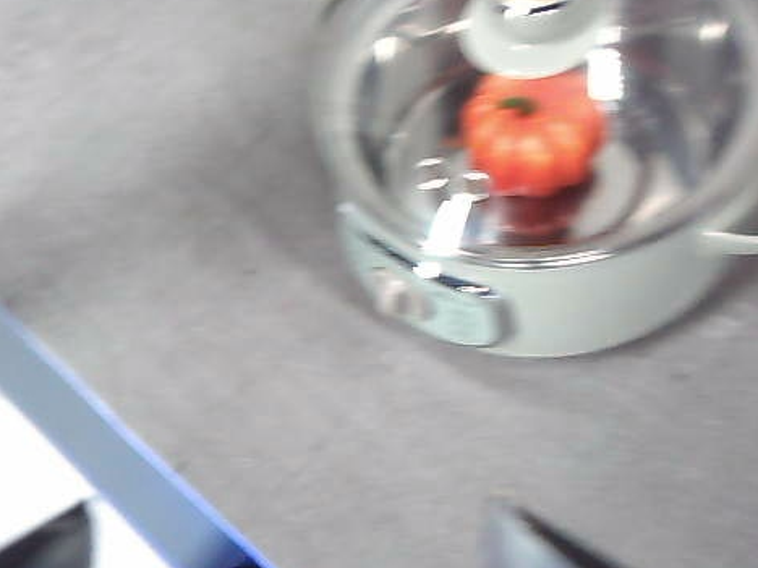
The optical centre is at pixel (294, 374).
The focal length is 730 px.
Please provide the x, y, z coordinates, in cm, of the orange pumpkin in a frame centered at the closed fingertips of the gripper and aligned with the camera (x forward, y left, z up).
(27.7, -13.3, 16.1)

